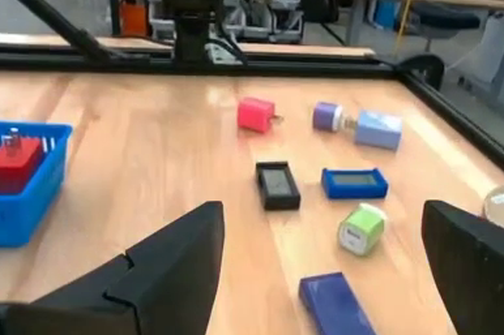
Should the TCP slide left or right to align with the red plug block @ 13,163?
left
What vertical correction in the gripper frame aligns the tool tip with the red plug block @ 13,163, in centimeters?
7.1 centimeters down
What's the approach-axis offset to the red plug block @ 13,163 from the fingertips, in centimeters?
19.9 centimeters
